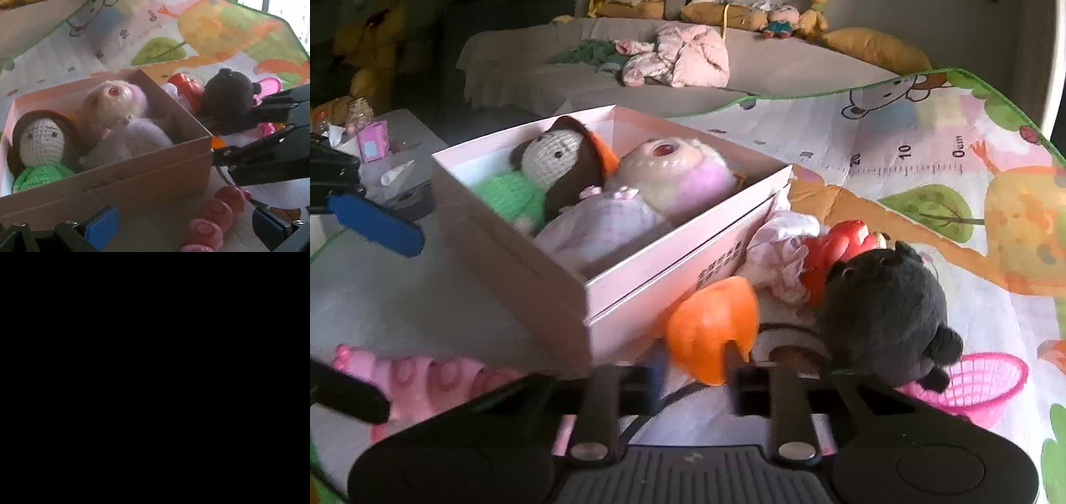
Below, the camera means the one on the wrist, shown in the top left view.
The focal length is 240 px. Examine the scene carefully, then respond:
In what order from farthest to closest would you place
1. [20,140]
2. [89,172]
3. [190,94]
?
[190,94]
[20,140]
[89,172]

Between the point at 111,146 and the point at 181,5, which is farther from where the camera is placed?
the point at 181,5

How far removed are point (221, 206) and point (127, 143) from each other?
0.344 feet

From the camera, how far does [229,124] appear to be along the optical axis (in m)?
0.323

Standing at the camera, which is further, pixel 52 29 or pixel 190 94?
pixel 52 29

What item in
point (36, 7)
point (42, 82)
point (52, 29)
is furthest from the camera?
point (36, 7)

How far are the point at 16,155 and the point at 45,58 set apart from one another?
63.8 cm

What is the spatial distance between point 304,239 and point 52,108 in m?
0.320

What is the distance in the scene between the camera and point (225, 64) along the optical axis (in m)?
0.582

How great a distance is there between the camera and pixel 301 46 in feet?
1.898

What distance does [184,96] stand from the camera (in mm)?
333

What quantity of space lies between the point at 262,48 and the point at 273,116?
1.545 feet

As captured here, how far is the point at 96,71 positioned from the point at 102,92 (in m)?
0.443

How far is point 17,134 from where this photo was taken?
0.736ft

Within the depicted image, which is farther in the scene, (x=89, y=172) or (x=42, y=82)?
(x=42, y=82)

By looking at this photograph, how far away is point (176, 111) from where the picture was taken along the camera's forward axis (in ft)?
0.833

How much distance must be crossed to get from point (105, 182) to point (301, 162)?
0.481 feet

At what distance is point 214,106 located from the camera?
0.312 metres

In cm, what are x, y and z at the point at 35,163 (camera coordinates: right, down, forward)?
(-12.2, 3.5, 21.7)

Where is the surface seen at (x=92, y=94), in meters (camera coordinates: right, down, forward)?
(-0.073, -0.038, 0.270)

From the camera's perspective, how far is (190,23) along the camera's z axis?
26.83 inches

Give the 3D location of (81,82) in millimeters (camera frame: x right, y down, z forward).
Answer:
(-105, -63, 321)

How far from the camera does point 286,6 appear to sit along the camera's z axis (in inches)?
91.82
